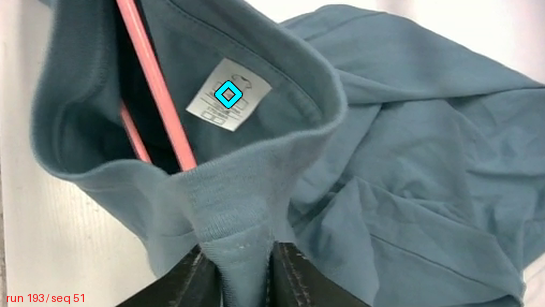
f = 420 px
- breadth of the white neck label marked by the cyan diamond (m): 0.024
